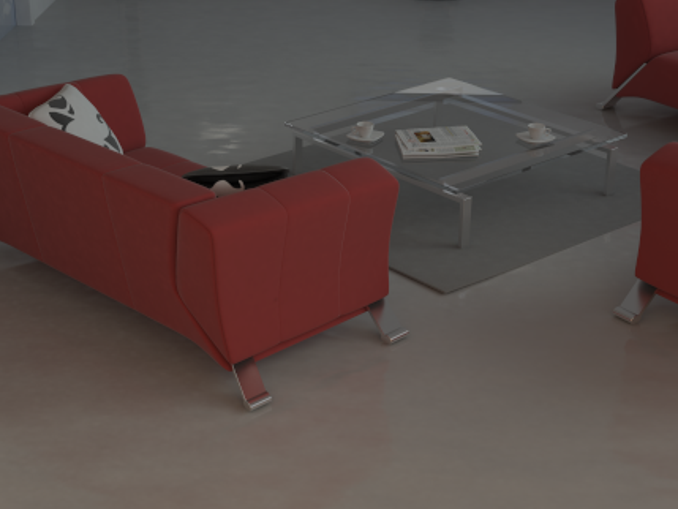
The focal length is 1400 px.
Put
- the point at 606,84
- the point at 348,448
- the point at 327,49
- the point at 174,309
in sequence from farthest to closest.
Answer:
1. the point at 327,49
2. the point at 606,84
3. the point at 174,309
4. the point at 348,448

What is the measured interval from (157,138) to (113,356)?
243 cm

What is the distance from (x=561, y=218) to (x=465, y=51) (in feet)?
8.89

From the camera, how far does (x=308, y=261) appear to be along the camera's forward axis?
4983 millimetres

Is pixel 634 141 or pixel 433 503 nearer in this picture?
pixel 433 503

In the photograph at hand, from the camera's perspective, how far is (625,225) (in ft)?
20.9

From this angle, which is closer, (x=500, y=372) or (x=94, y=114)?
(x=500, y=372)

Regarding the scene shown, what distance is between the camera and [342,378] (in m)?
5.07

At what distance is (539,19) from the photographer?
9.56m

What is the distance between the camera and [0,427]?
4.73 metres

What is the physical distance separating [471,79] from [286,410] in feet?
12.9

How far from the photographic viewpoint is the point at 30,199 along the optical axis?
538 cm

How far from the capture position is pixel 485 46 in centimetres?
898

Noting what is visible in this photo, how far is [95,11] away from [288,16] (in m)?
1.37

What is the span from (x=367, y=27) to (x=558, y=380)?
477 cm

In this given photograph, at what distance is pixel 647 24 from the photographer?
24.4ft

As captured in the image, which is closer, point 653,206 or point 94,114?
point 653,206

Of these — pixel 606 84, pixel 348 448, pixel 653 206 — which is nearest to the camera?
pixel 348 448

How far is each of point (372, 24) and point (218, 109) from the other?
1.99 meters

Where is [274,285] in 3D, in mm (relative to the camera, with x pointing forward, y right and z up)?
(4896, -228, -108)

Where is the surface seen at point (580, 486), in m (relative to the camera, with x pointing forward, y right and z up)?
(4.46, 0.76, -0.73)

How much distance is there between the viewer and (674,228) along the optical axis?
210 inches

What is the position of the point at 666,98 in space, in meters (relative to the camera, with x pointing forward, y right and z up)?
(7.38, 1.67, 0.80)
